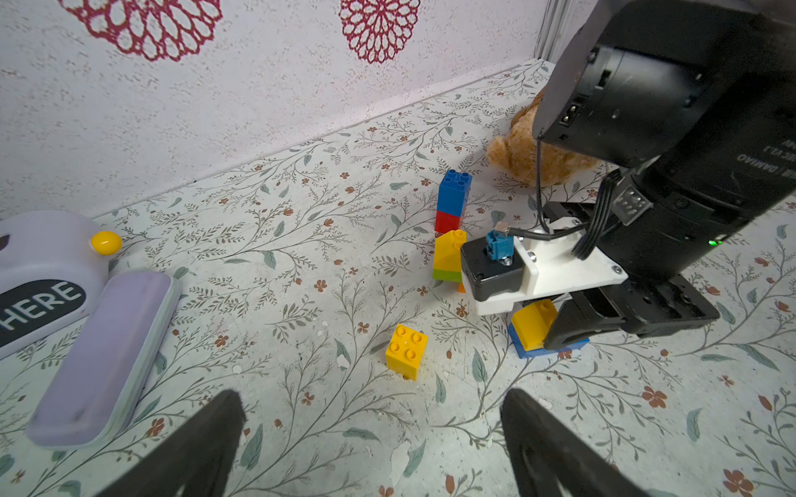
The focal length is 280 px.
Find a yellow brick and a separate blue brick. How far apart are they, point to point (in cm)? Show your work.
Yellow brick: pixel (407, 344), depth ≈ 25.9 cm
Separate blue brick: pixel (454, 187), depth ≈ 33.1 cm
Offset across the image ≈ 16.4 cm
Depth offset = 33.1 - 25.9 = 7.2 cm
Total distance = √(offset across the image² + depth offset²) = √(16.4² + 7.2²) = 17.9 cm
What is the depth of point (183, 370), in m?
0.30
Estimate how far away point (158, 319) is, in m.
0.31
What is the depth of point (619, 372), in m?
0.26
